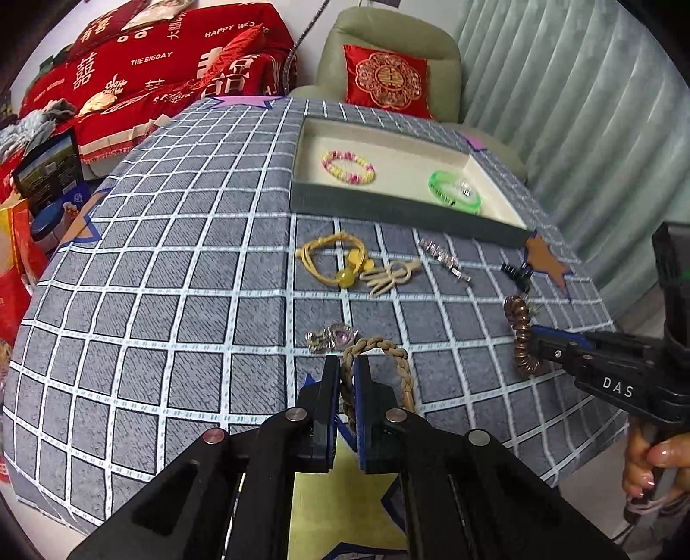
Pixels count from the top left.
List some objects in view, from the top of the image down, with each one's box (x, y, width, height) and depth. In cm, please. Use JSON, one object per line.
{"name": "red cushion", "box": [344, 44, 89, 75], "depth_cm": 88.2}
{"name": "shallow rectangular box", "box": [290, 117, 241, 131], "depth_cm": 29.2}
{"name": "pink yellow bead bracelet", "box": [322, 150, 54, 35], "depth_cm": 29.0}
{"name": "green bracelet", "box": [428, 171, 53, 44], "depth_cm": 30.9}
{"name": "yellow cord bracelet", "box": [295, 232, 73, 56], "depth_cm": 19.5}
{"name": "silver hair clip", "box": [419, 238, 52, 45], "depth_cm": 24.4}
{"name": "beige hair tie", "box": [359, 259, 62, 38], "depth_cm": 20.7}
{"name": "silver hair clip", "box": [305, 323, 53, 30], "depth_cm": 17.3}

